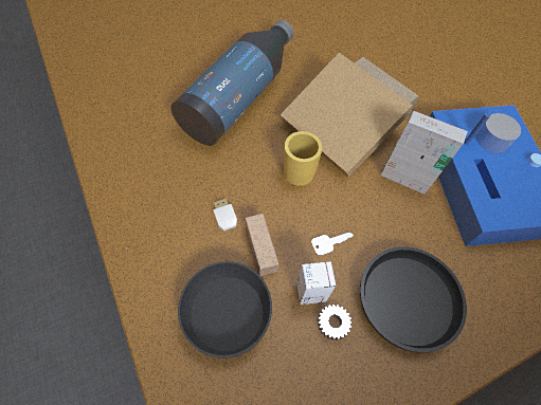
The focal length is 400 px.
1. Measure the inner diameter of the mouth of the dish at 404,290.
9.2 centimetres
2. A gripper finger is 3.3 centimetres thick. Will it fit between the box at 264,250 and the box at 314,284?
nope
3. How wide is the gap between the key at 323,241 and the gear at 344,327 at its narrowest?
5.3 centimetres
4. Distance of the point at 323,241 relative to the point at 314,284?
8.5 centimetres
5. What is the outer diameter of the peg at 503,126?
3.6 centimetres
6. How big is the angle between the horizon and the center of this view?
63°
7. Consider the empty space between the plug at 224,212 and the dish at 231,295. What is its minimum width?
4.5 centimetres
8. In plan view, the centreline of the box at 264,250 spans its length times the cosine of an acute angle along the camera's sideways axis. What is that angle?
74°
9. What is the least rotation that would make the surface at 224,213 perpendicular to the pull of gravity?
1°
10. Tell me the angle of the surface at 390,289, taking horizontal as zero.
0°
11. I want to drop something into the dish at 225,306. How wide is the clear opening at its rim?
8.1 centimetres
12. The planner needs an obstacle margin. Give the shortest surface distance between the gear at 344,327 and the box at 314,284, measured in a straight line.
0.6 centimetres
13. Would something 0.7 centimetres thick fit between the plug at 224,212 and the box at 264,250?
yep
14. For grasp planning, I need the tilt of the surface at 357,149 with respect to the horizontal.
24°
